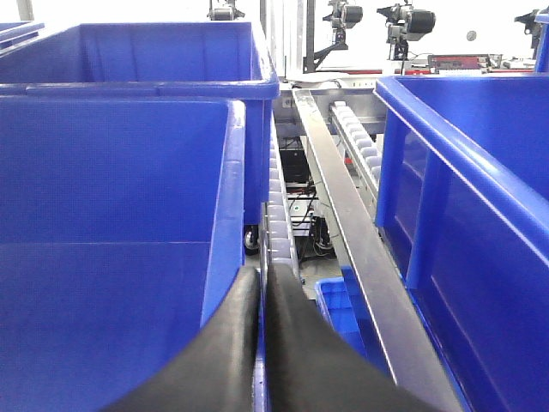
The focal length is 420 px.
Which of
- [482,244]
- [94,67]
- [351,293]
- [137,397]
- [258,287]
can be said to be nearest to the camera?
[137,397]

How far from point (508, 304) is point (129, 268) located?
328 mm

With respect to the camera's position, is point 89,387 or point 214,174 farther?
point 214,174

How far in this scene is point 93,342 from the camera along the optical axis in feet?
1.133

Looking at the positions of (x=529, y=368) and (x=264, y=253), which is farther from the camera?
(x=264, y=253)

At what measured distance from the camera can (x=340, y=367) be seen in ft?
0.228

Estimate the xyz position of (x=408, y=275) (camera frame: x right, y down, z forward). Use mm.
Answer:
(133, 81, 391)

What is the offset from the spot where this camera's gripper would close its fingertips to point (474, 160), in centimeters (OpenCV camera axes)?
(12.7, -4.6, 13.7)

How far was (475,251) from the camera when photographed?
0.971 feet

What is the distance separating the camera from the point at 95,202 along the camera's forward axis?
0.439 meters

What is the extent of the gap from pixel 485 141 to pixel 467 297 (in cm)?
22.1

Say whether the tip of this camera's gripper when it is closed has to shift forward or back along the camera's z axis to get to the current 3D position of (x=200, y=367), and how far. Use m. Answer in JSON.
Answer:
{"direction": "back", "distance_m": 0.052}

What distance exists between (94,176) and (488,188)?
35.0 cm

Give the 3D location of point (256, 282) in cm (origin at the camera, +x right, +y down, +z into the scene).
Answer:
(-0.2, 2.3, 10.4)

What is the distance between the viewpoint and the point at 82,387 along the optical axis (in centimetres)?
30.8

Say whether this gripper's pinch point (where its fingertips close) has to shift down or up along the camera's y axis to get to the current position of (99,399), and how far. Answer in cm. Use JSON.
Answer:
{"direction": "down", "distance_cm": 11.9}

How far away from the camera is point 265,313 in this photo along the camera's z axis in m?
0.111

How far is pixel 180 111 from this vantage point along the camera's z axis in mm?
399

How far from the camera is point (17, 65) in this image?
1.879ft

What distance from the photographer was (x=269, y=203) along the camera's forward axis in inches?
22.23

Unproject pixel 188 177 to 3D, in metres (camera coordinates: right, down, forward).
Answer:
(-0.078, -0.010, 0.428)

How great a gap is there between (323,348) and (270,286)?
0.096ft

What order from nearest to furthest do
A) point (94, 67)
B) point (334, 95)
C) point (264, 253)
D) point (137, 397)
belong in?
point (137, 397)
point (264, 253)
point (94, 67)
point (334, 95)

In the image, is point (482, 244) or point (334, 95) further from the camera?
point (334, 95)

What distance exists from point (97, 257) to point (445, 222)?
33.8cm

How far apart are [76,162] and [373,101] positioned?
2.427ft

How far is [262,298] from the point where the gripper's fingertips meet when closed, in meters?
0.005
